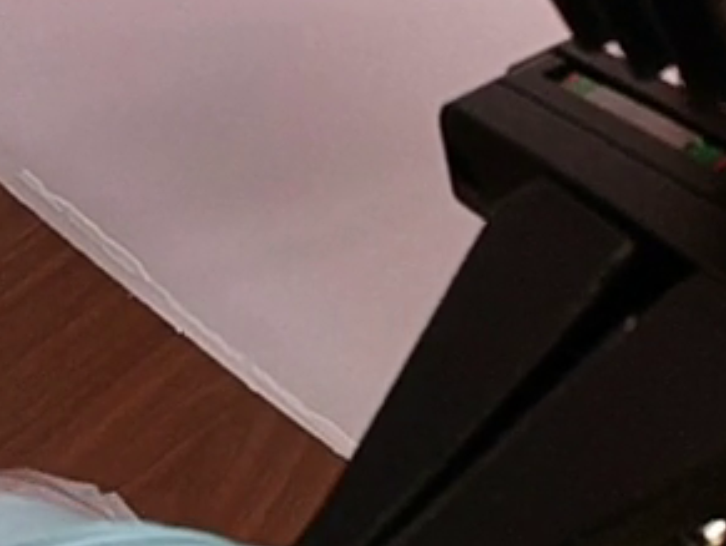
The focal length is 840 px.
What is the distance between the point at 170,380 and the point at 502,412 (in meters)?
0.366

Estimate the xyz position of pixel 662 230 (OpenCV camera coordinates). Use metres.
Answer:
(0.033, -0.005, 0.088)

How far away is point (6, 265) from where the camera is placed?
41.9cm

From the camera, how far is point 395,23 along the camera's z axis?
1.471 ft

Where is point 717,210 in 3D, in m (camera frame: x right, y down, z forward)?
(0.040, -0.007, 0.089)

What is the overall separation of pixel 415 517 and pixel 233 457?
13.54 inches

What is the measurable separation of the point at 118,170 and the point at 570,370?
46.6 cm

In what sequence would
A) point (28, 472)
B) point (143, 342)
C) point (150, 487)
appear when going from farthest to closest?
point (143, 342), point (150, 487), point (28, 472)

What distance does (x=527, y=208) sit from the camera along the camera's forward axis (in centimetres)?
9.8

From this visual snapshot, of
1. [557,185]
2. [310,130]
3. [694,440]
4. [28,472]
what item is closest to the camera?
[694,440]

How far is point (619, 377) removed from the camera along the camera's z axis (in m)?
0.080

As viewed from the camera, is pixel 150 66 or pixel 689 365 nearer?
pixel 689 365

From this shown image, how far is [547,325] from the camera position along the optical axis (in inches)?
3.47

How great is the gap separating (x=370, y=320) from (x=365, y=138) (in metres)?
0.109

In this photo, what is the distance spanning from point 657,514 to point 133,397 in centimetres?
36.2

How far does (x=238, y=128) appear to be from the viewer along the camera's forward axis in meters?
0.486

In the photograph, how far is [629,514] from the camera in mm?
73

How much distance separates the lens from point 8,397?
0.354 m

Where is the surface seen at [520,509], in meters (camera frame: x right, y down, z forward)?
(0.015, 0.023, 0.078)

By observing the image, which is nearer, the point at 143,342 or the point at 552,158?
the point at 552,158

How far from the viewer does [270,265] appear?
506mm

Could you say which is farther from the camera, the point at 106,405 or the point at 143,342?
the point at 143,342

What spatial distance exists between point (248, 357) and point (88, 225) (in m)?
0.136
